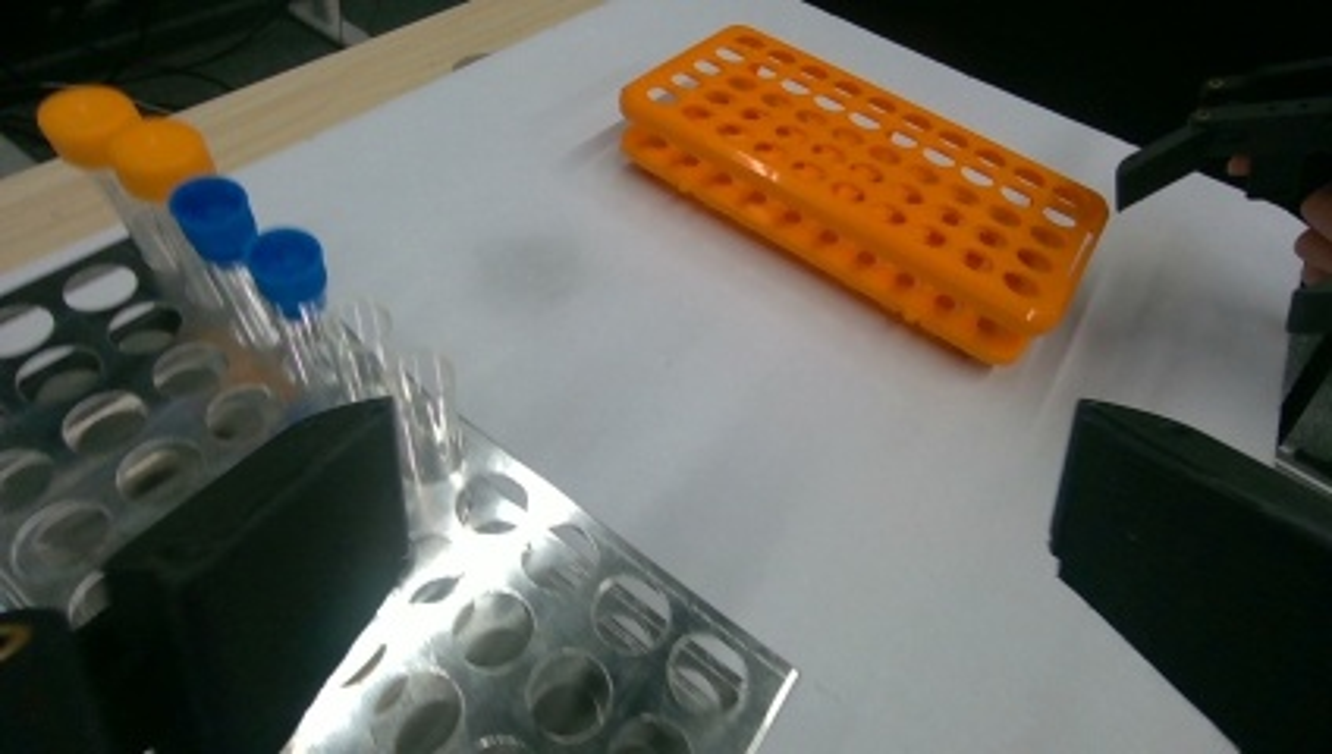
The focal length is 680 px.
Q1. Suppose the orange rack at (947, 227) and a cup placed at the exact middle of the image trade positions. Which way does the orange rack at (947, 227) travel, right or left?
A1. Left.

Q2. Which side of the photo is the orange rack at (947, 227) on, right or left?
A2. Right.

Q3. If air were blown at the orange cap at (86, 114) from the photo's middle outward, which way would the orange cap at (86, 114) be pushed, left or right?
A3. Left.

